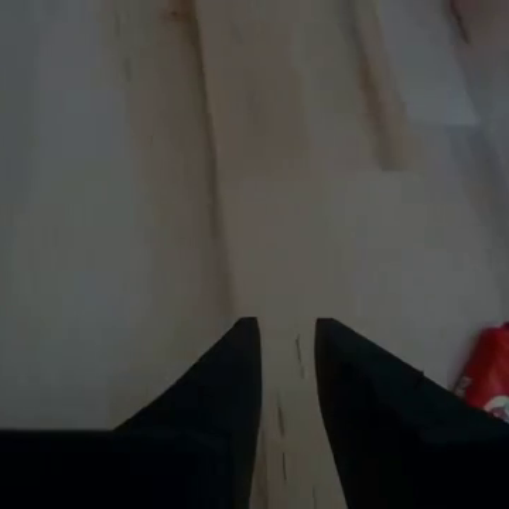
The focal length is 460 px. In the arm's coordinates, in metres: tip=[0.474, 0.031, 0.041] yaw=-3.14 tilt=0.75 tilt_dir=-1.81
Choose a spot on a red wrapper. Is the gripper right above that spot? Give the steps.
Red wrapper: pixel (508, 383)
Going straight down, the gripper lands at: (247, 365)
Gap right in the picture ≈ 0.096 m
Gap up in the picture ≈ -0.004 m
Picture right, in the arm's axes = (cos(yaw), sin(yaw)) = (cos(-3.14), sin(-3.14)) = (-1.000, -0.002)
Picture up, in the arm's axes = (-sin(yaw), cos(yaw)) = (0.002, -1.000)
Move = gap right × picture right + gap up × picture up = 0.096 × (-1.000, -0.002) + (-0.004) × (0.002, -1.000) = (-0.096, 0.004) m
New position = tip + move = (0.474, 0.031) + (-0.096, 0.004) = (0.378, 0.035) m
Distance to move = √((-0.096)² + 0.004²) = 0.096 m
Lined up (within 0.02 m)? 0.096 ≥ 0.02, so no
